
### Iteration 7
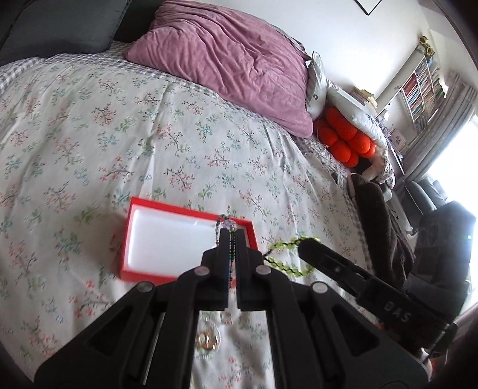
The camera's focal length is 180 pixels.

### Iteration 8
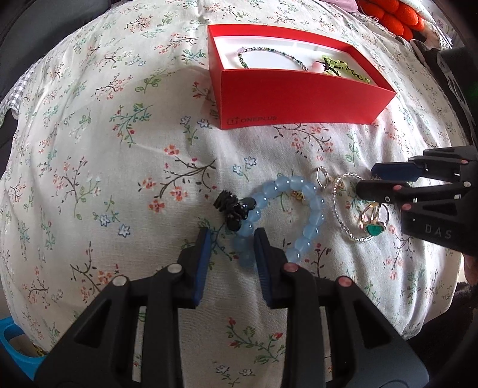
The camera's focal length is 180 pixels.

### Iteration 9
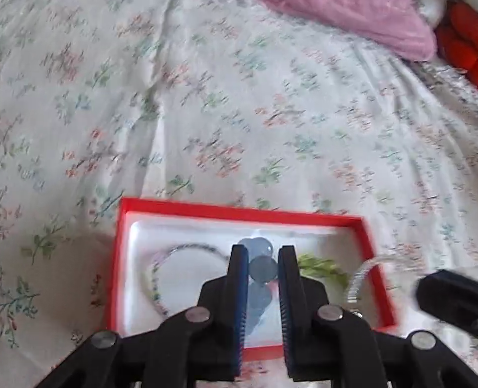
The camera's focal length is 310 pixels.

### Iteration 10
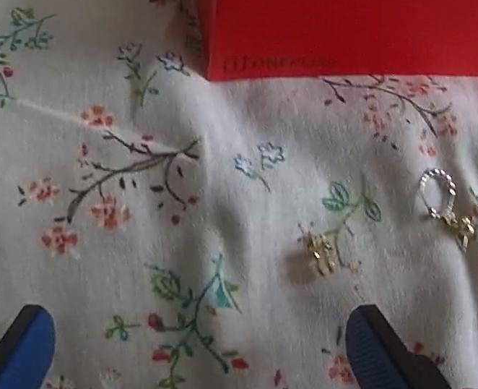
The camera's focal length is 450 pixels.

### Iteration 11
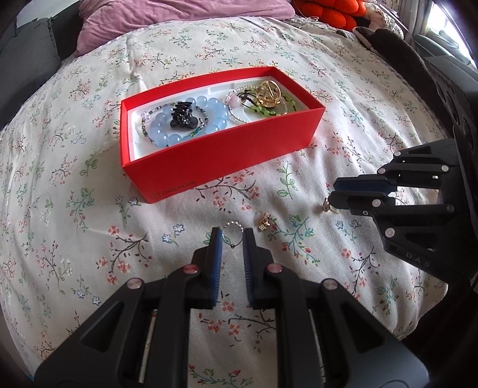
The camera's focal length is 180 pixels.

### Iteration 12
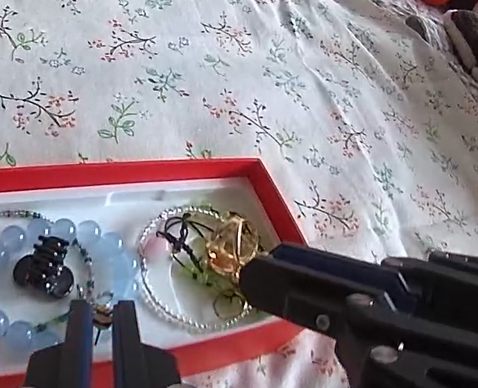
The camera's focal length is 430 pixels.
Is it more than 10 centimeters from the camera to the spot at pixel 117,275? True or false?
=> true
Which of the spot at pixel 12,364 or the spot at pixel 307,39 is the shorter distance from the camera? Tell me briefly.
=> The spot at pixel 12,364 is closer.
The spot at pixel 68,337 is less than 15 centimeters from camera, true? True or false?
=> true
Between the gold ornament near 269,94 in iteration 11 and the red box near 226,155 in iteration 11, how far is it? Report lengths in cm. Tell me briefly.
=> 8.9 centimeters or so.
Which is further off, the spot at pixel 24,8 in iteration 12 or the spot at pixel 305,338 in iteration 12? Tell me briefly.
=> The spot at pixel 24,8 in iteration 12 is the more distant one.
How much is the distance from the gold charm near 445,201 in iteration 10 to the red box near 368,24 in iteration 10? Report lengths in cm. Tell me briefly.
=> It comes to 7.0 centimeters.
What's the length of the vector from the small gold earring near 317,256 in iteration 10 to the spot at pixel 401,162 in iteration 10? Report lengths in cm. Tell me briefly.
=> Looks like 4.9 centimeters.
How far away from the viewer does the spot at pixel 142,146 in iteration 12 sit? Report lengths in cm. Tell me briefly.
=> Its depth is about 27.8 centimeters.
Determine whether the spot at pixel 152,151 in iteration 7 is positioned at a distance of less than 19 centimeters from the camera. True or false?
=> false
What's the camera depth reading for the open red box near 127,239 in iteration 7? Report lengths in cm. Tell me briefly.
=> The depth is 17.8 centimeters.
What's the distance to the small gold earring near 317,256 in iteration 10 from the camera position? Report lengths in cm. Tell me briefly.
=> It's about 14.1 centimeters away.
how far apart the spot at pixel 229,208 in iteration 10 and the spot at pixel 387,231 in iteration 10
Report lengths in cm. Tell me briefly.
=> Straight line: 5.6 centimeters.
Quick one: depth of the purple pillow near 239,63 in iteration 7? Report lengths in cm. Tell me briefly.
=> I'd estimate 55.5 centimeters.
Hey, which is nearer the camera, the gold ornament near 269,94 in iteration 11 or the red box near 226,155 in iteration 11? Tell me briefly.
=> I'd say the red box.
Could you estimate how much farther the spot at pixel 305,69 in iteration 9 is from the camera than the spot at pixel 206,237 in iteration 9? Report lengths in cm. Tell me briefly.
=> I'd say 18.5 centimeters.
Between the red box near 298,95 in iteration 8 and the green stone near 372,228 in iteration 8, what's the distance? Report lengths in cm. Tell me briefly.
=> Around 11.9 centimeters.
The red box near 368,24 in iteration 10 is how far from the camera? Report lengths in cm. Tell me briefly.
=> The depth is 14.1 centimeters.
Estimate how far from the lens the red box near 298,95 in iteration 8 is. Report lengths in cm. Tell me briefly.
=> Somewhere near 11.8 centimeters.
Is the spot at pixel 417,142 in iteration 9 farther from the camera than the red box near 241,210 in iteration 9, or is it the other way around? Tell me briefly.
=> Probably the spot at pixel 417,142 in iteration 9.
